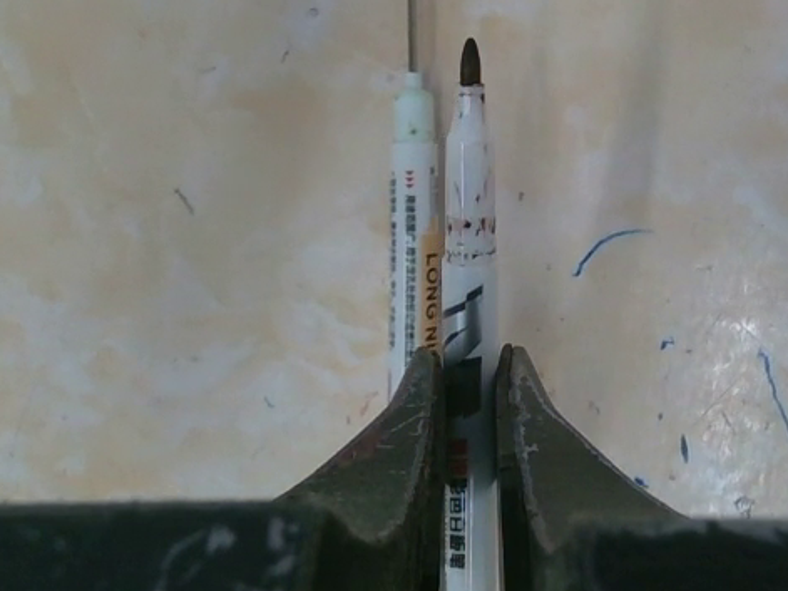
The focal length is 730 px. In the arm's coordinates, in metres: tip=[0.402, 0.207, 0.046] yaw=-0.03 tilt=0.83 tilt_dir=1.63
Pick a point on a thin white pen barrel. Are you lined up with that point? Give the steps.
Thin white pen barrel: at (470, 312)
Spot straight below the gripper: (491, 341)
Error right in the image: about 0.000 m
Error up in the image: about 0.011 m
Image right, in the arm's axes = (cos(yaw), sin(yaw)) = (cos(-0.03), sin(-0.03)) = (1.000, -0.030)
Image up, in the arm's axes = (-sin(yaw), cos(yaw)) = (0.030, 1.000)
Move = error right * image right + error up * image up = 0.000 * (1.000, -0.030) + 0.011 * (0.030, 1.000) = (0.000, 0.011) m
Target = tip + move = (0.402, 0.207) + (0.000, 0.011) = (0.402, 0.218) m
Length of the move = sqrt(0.000^2 + 0.011^2) = 0.011 m
Lined up (within 0.02 m)? 0.011 < 0.02, so yes
